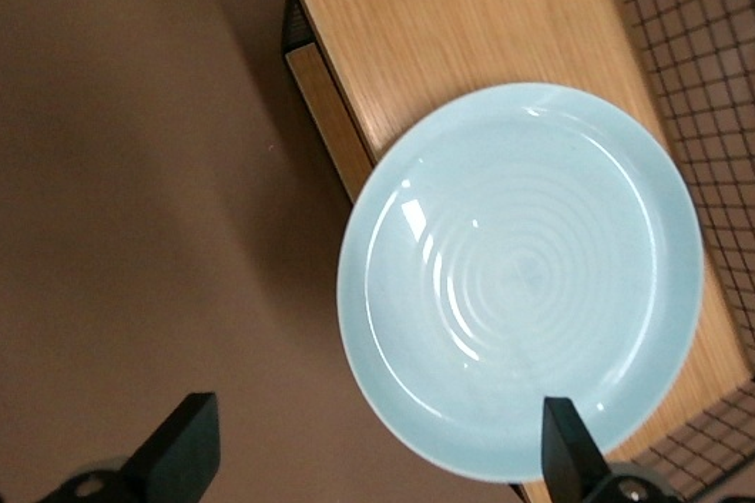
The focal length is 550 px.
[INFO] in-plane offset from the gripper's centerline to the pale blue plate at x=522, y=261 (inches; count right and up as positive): 2.3, 1.0
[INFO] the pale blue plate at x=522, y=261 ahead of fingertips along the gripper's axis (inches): 3.8
